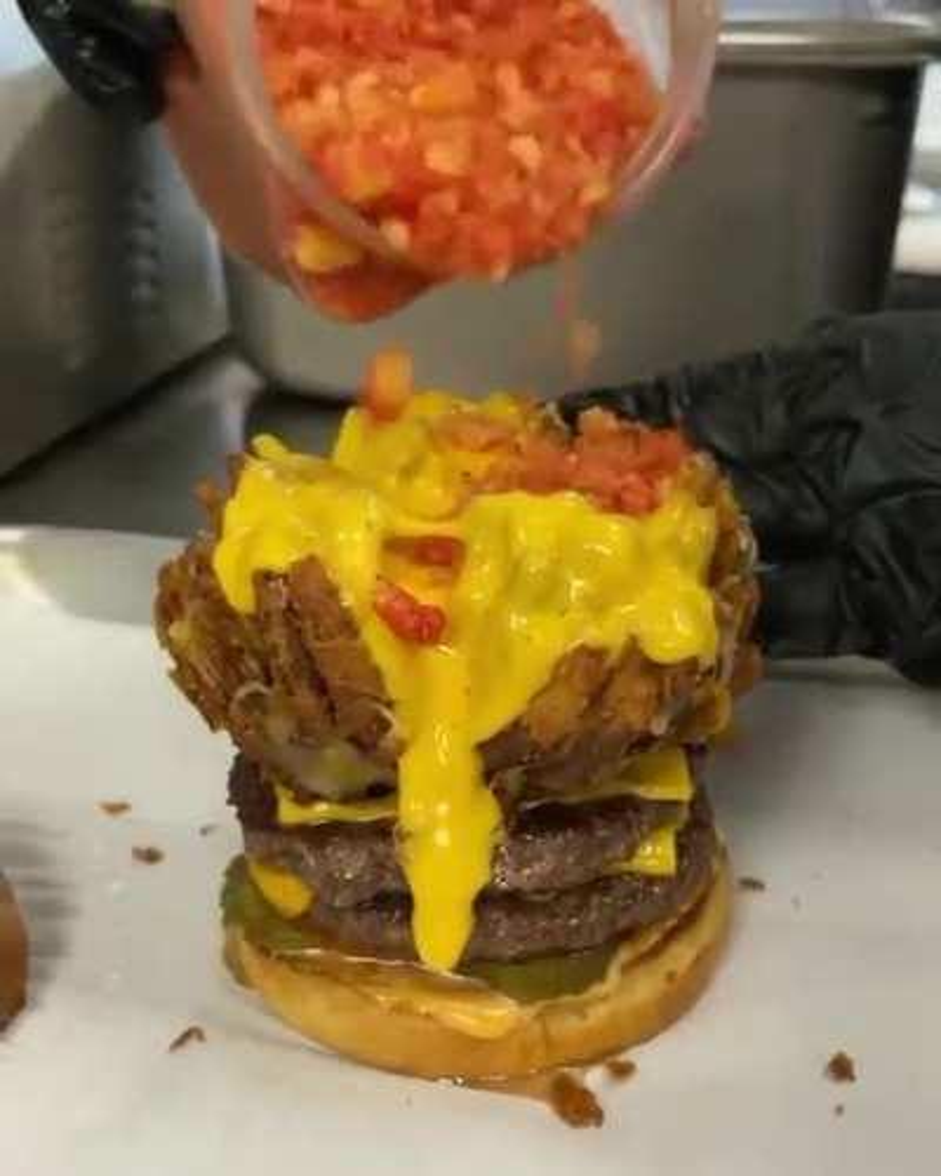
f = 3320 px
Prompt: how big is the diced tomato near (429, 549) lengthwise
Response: 1.6 cm

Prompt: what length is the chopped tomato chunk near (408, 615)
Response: 1.6 cm

